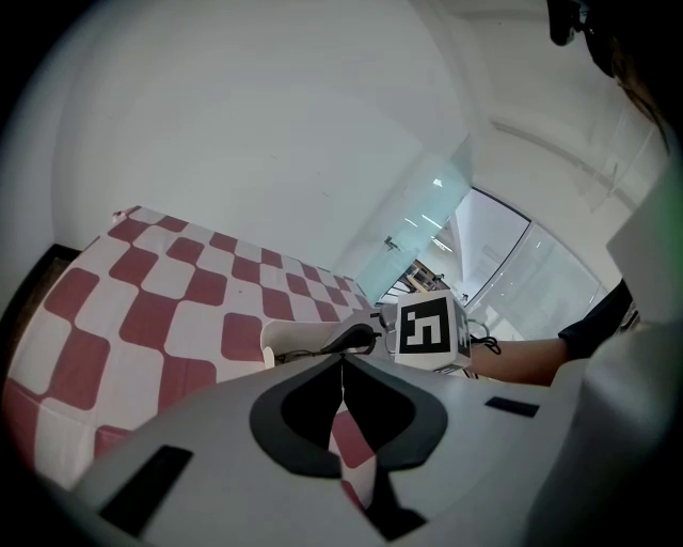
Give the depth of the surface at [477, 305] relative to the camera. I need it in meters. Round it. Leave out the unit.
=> 1.53
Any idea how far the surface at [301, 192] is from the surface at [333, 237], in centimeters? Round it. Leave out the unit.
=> 46
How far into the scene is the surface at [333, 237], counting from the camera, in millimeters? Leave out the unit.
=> 1307
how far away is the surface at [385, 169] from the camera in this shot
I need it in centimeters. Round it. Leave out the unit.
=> 110
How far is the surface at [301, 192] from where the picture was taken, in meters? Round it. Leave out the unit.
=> 0.94
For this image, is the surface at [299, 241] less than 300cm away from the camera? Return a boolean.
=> True
